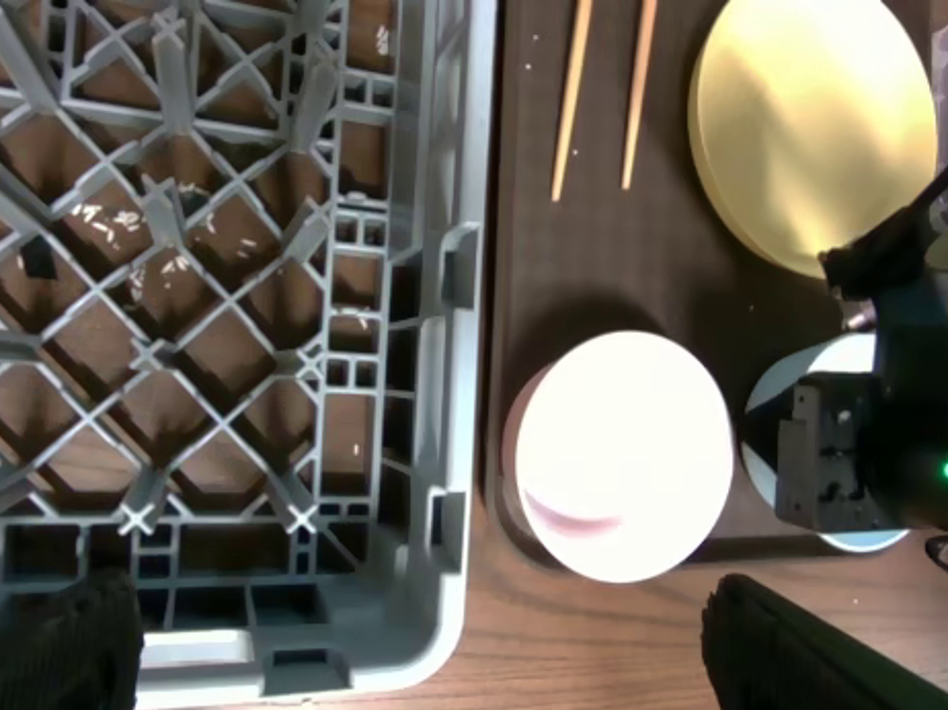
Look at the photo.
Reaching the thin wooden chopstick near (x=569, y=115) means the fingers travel 7.7 cm to the right, 3.8 cm up and 31.2 cm forward.
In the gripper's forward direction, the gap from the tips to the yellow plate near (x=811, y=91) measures 37.4 cm.
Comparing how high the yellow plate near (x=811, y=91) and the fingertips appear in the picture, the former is higher.
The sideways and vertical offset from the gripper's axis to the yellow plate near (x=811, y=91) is 23.9 cm to the right and 4.7 cm up.
